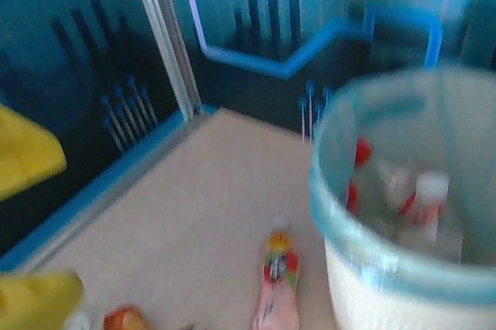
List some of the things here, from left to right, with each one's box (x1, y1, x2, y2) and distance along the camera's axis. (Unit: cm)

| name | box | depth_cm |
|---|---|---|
| red bottle cap | [355, 137, 373, 167] | 43.9 |
| clear plastic bottle | [397, 171, 463, 263] | 42.3 |

